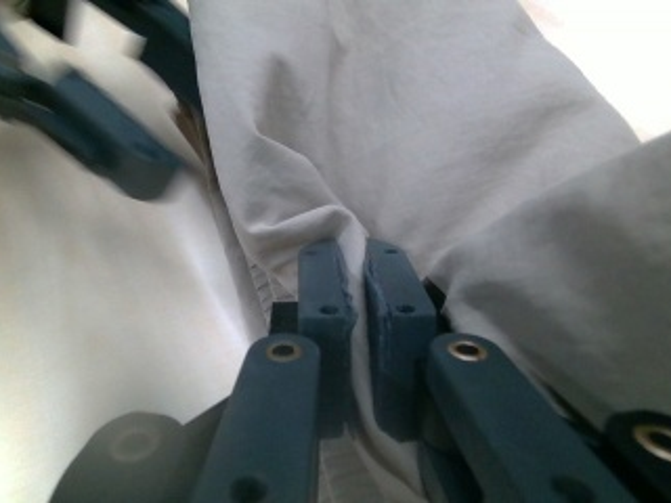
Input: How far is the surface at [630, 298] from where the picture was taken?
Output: That's 0.082 m.
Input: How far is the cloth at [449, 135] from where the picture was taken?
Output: That's 0.138 m.
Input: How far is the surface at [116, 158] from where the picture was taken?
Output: That's 0.115 m.
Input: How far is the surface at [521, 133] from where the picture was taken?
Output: That's 0.132 m.
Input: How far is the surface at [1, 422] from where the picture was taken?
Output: That's 0.133 m.
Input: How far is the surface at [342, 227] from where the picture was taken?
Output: That's 0.104 m.
